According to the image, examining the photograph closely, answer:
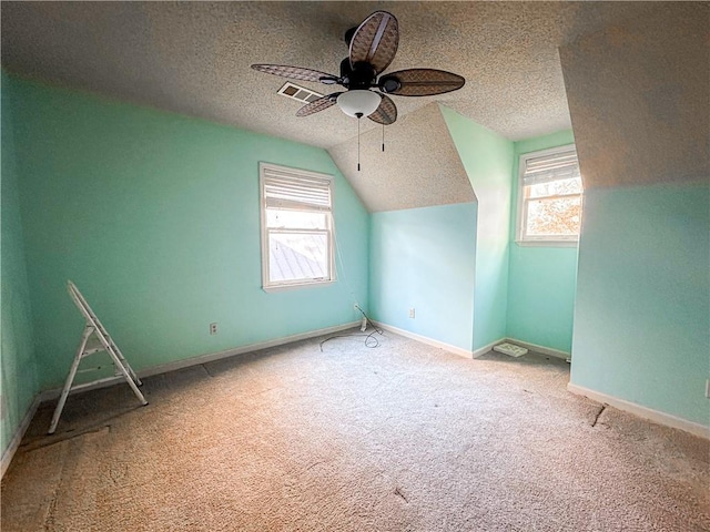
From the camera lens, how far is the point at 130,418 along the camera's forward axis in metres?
2.04

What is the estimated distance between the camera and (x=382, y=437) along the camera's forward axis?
73.5 inches

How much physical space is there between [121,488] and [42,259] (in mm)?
1868

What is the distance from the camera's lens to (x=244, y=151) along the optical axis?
10.1 feet

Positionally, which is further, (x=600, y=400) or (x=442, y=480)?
(x=600, y=400)

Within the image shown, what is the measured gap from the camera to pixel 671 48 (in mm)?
1507

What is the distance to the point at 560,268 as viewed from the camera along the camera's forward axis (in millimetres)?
3133

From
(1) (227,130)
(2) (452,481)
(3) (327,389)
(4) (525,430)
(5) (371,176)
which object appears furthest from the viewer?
(5) (371,176)

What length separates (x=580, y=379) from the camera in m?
2.37

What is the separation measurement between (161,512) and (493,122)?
3.79 m

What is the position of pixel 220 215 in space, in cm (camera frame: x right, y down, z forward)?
(-142, -53, 300)

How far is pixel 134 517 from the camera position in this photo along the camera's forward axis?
1309 millimetres

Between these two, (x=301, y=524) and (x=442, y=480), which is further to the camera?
(x=442, y=480)

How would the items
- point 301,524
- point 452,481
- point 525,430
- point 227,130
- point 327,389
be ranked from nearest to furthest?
1. point 301,524
2. point 452,481
3. point 525,430
4. point 327,389
5. point 227,130

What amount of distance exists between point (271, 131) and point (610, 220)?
323 centimetres

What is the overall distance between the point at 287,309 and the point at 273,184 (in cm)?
152

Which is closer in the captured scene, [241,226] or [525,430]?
[525,430]

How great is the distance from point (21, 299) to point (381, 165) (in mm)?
3347

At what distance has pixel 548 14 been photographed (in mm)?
1488

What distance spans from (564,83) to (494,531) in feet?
8.75

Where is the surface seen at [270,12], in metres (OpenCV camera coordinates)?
(-0.45, -1.33, 1.50)

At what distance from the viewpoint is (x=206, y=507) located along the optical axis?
4.48 feet

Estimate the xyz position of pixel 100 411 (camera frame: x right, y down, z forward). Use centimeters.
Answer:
(-190, 109, 212)
